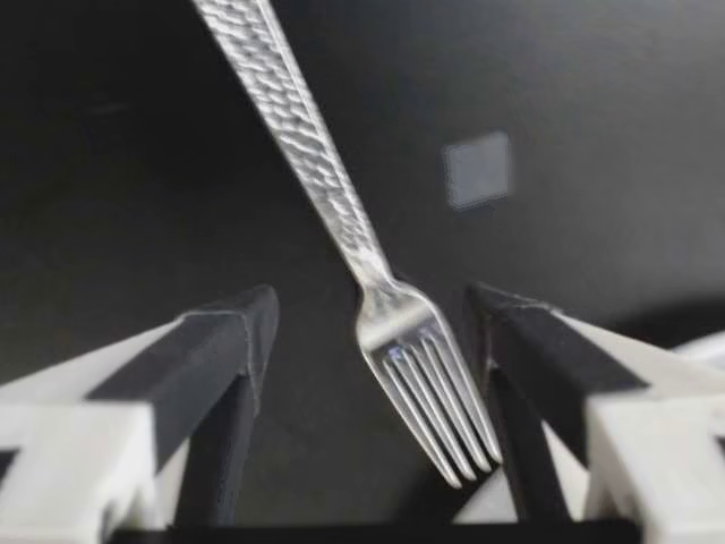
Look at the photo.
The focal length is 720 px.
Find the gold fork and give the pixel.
I can't answer that: there isn't a gold fork in the photo.
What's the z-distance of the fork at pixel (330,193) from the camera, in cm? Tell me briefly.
The range from the camera to the fork at pixel (330,193) is 18.2 centimetres.
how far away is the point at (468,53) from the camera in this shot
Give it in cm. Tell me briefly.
From the lens, the point at (468,53) is about 17.4 centimetres away.
